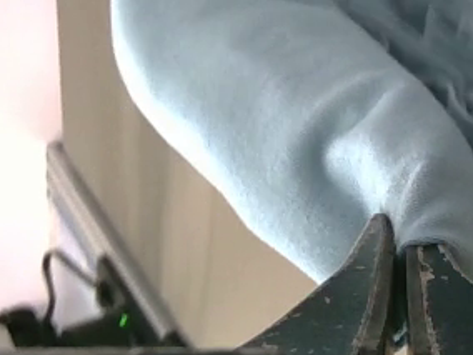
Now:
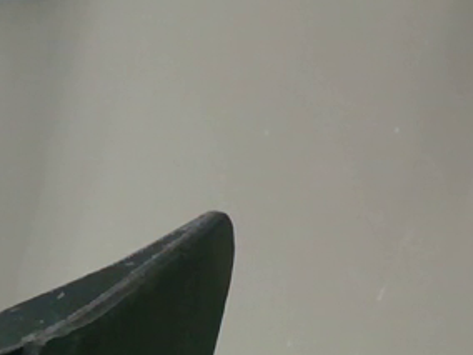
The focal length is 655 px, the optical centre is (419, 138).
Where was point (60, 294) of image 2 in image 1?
on the gripper
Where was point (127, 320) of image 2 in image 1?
on the gripper
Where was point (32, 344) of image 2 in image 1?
on the gripper
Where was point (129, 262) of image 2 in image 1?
on the gripper
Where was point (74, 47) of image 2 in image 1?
out of view
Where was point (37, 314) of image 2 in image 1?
on the gripper
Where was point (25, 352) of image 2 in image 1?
on the gripper
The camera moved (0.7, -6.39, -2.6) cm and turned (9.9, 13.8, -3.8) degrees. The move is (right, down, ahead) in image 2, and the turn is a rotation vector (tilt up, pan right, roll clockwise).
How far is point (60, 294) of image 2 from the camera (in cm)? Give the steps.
In image 1: it moves with the camera, so can't triangulate
Depth by eye ≈ 9.5 cm
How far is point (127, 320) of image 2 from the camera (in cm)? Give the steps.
In image 1: it moves with the camera, so can't triangulate
Depth by eye ≈ 9.4 cm
